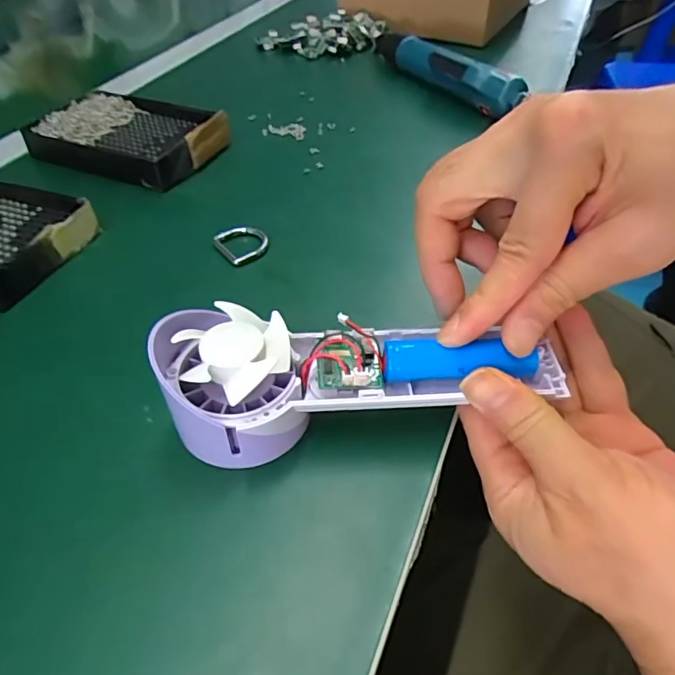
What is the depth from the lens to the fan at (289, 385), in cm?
23.5
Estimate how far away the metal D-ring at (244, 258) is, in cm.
34.4
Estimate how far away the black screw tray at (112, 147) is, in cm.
42.7
